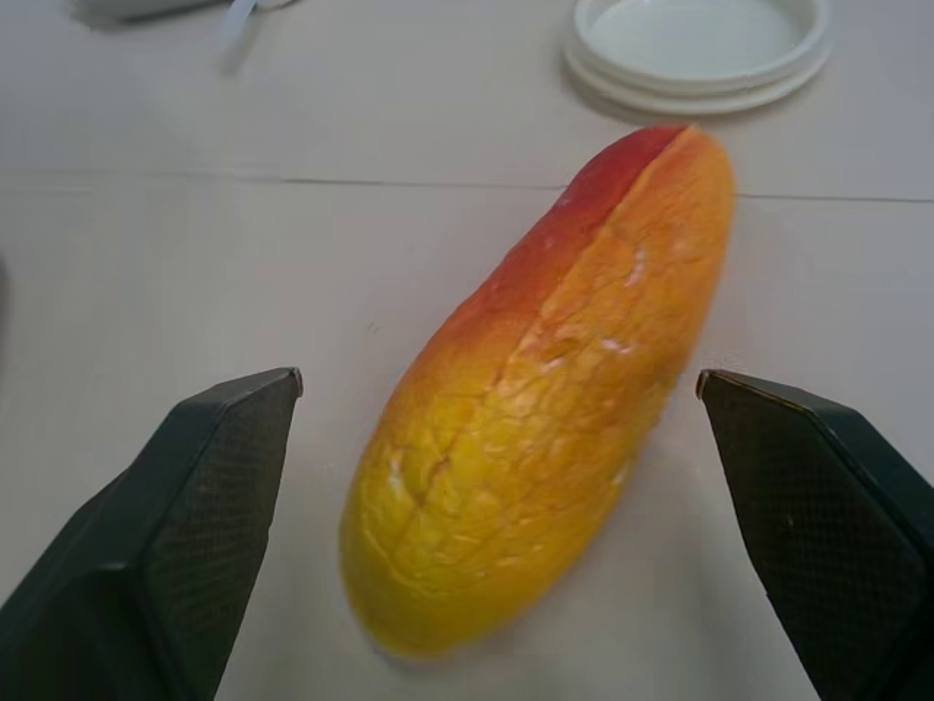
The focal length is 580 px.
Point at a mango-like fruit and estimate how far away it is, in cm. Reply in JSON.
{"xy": [549, 393], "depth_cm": 9.0}
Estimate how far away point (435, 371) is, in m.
0.098
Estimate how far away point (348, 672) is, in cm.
9.8
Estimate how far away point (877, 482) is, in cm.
6.1
